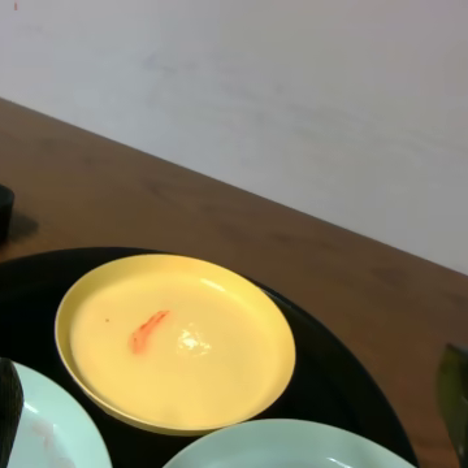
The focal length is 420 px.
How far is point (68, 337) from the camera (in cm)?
31.2
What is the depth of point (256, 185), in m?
0.63
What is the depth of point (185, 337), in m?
0.34
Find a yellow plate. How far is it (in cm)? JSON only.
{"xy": [174, 339], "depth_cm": 33.7}
